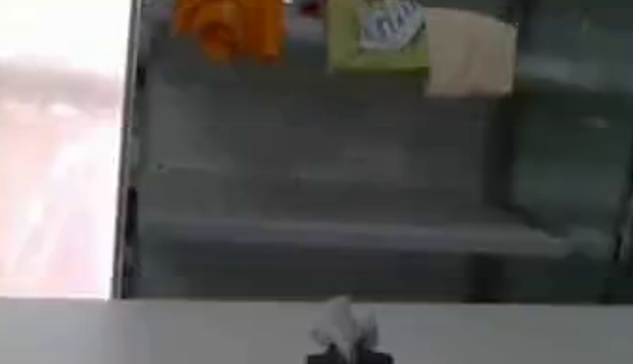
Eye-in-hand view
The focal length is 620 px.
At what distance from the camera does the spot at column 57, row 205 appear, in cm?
That's 152.2 centimeters.
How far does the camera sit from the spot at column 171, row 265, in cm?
Approximately 140.9 centimeters.
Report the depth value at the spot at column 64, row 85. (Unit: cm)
It's about 147.7 centimeters away.
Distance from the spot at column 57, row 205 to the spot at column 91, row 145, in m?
The distance is about 0.173 meters.
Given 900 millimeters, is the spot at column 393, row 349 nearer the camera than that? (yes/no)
Yes.
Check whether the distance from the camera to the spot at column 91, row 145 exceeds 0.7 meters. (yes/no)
Yes.
